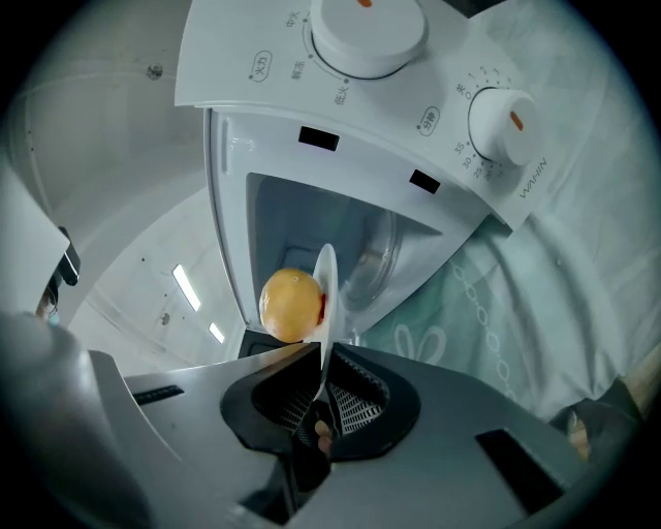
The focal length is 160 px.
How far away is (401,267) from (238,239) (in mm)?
174

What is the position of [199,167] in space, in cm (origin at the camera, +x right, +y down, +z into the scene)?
(-126.5, -94.1, 109.2)

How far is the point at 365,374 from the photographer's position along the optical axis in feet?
0.215

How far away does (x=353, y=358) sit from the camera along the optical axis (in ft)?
0.258

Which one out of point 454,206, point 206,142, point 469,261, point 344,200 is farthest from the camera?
point 344,200

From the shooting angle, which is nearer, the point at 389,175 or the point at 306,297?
the point at 389,175

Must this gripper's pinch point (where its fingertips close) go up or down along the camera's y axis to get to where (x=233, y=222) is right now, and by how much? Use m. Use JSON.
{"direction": "up", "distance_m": 0.090}

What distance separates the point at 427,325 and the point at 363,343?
165mm

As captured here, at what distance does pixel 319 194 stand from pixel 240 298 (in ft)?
0.918

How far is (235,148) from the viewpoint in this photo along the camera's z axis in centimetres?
7.9

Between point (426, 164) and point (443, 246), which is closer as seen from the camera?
point (426, 164)

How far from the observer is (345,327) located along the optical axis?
291 mm

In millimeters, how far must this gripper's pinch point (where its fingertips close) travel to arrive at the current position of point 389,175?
124

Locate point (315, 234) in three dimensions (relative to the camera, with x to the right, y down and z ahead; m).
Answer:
(-0.043, -0.088, 0.433)

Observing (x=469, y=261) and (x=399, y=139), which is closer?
(x=399, y=139)

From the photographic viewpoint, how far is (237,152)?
8.1 cm

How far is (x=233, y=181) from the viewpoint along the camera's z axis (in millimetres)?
95

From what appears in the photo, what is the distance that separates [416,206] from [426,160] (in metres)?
0.035

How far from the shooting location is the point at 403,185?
0.097 metres

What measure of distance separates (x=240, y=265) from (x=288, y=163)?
122mm

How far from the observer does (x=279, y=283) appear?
13.5cm

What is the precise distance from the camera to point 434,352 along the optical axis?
14.3 centimetres

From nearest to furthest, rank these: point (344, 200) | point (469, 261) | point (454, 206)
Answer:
point (454, 206) → point (469, 261) → point (344, 200)

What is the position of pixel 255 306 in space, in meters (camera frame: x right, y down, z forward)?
(-0.119, 0.066, 0.228)

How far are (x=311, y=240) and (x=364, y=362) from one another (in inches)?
15.80

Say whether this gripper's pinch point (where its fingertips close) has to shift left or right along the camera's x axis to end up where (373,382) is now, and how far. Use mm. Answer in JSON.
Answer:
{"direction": "right", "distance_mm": 27}

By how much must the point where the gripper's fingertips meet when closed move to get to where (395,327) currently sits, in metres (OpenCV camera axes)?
(0.107, 0.043, 0.115)
